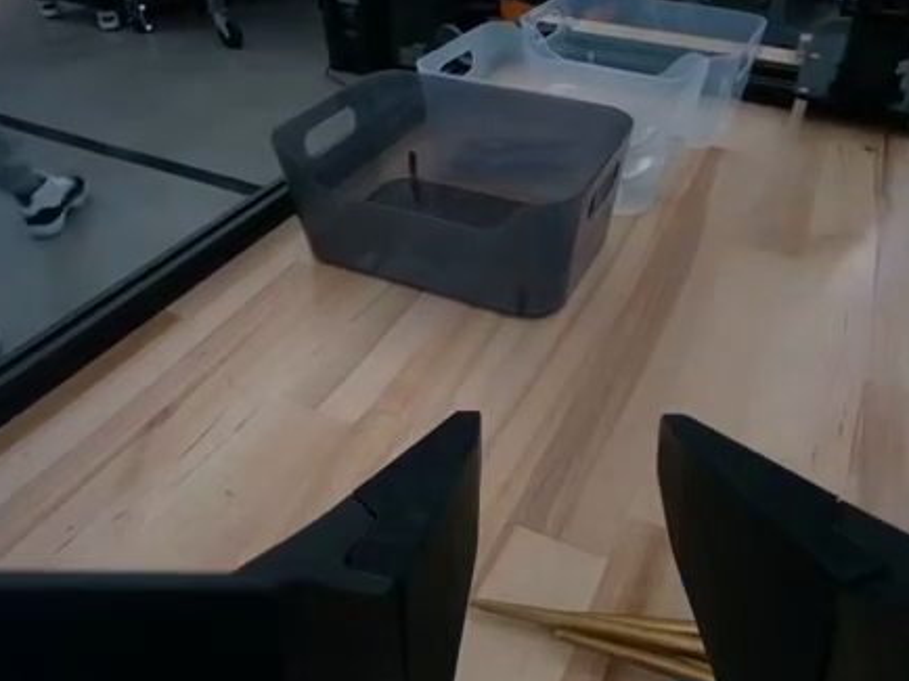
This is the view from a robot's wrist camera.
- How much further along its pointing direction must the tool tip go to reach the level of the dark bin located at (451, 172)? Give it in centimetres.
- About 42.9 cm
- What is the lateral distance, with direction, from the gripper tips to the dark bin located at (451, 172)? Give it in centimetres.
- Left: 6.2 cm
